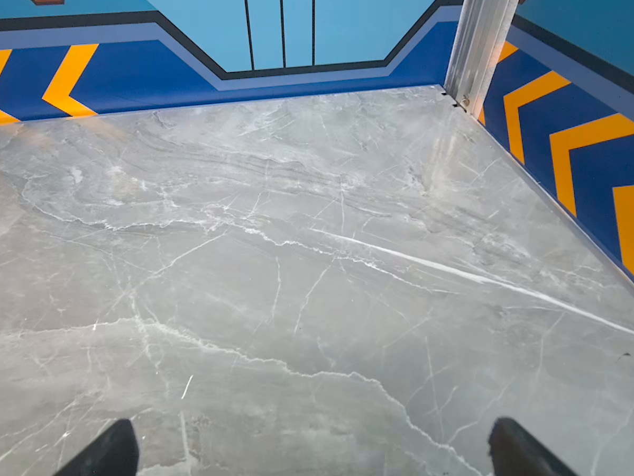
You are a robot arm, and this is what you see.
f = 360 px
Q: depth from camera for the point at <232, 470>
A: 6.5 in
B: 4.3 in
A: A
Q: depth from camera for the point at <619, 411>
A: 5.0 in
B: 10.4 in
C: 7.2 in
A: C
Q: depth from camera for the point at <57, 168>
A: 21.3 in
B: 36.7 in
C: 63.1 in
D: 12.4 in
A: D
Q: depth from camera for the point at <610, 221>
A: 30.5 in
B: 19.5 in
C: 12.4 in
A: C
